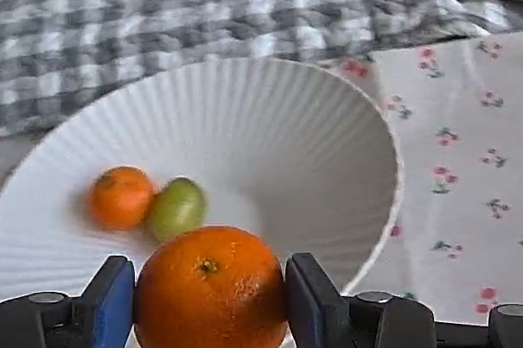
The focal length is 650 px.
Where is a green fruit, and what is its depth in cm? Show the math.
Pixel: (178, 209)
Endpoints: (153, 235), (200, 188)
Span in the image = √((200 - 153)² + (235 - 188)²) = 66 px
True span ≈ 3.4 cm
Depth = focal length × true span / span in the image = 650 × 3.4 / 66 = 33.5 cm
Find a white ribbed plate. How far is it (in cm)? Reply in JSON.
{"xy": [294, 158], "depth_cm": 34.0}
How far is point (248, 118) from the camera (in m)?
0.37
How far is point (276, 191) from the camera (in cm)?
33.8
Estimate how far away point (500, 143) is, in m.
0.32
